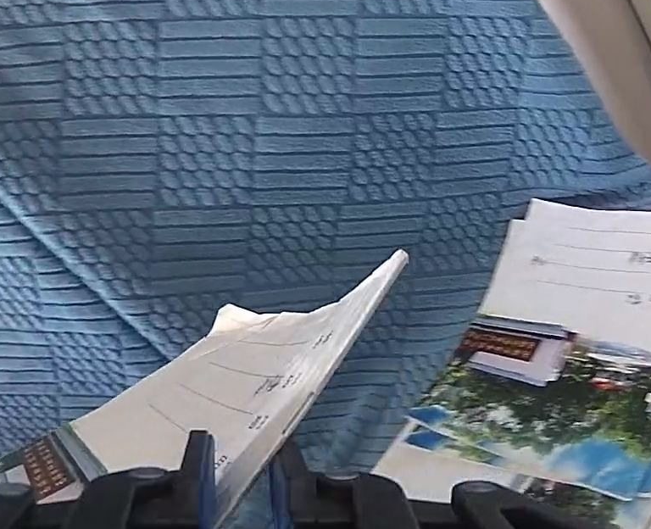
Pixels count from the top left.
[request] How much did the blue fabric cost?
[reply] I can't tell what the fabric cost from a photo.
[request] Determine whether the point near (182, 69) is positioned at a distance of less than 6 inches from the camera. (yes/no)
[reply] no
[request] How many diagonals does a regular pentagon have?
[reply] A regular pentagon has five diagonals.
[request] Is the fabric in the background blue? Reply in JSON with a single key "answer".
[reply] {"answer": "yes"}
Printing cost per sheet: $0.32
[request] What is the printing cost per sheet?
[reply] $0.32 per sheet
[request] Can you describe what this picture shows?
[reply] My black gripper is holding a bent, printed paper item over a textured blue fabric, with more papers bearing pictures of trees and blue sky lying to the right.
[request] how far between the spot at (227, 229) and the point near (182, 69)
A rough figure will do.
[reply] ~4 inches
